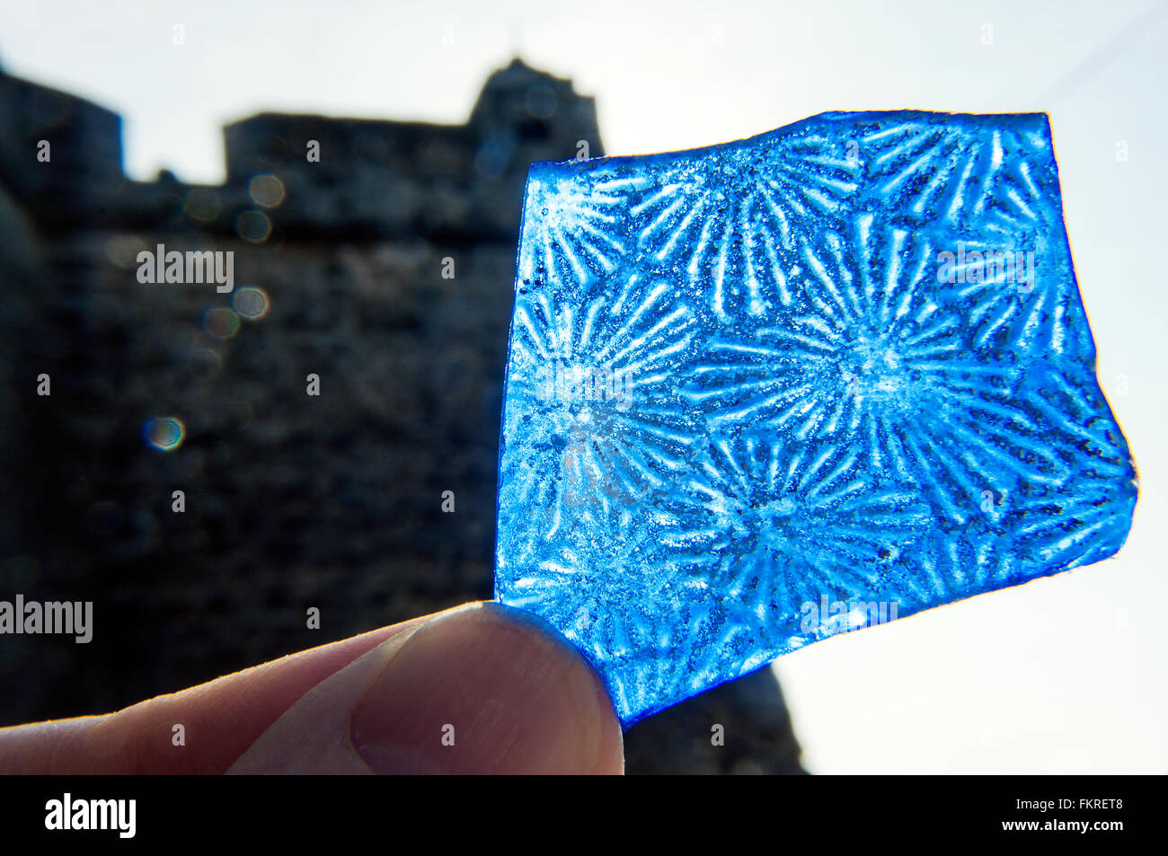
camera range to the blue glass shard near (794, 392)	4.9 cm
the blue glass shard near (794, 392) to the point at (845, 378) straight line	0.3 cm
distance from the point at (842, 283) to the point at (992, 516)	1.6 cm
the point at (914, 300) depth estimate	4.7 cm
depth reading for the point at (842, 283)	4.8 cm
